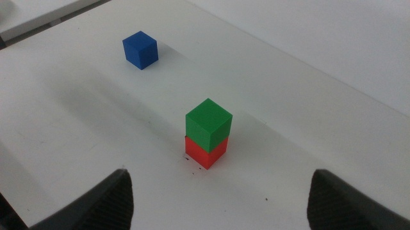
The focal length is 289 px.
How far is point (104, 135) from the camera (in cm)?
52.0
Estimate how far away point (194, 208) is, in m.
0.444
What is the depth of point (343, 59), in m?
0.611
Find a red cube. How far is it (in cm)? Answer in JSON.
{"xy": [206, 154], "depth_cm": 44.9}
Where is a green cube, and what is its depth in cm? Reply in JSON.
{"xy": [208, 123], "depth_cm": 40.8}
